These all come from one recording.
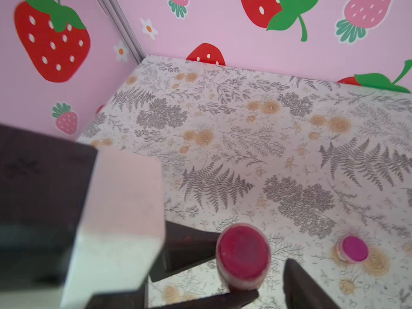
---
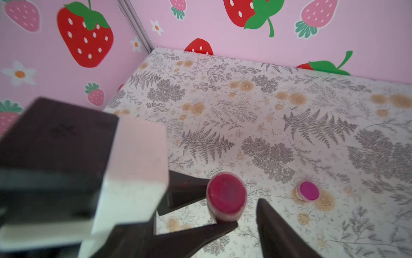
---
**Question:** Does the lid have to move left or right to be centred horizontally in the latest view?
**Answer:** Left

